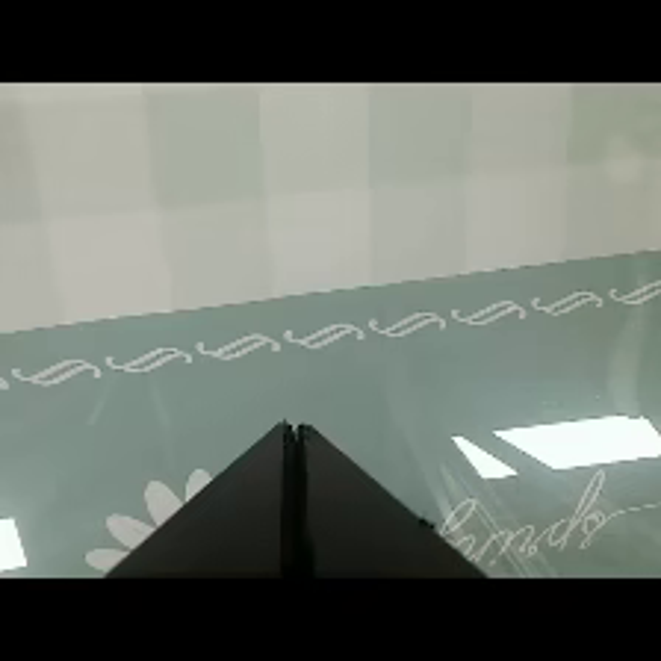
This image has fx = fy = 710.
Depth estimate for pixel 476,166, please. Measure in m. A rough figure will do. 0.27m.
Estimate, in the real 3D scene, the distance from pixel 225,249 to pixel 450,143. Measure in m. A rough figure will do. 0.09m.
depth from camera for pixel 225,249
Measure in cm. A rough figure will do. 27cm.
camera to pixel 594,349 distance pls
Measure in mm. 314mm.
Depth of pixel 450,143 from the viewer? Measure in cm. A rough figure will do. 27cm.
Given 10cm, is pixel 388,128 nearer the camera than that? No.
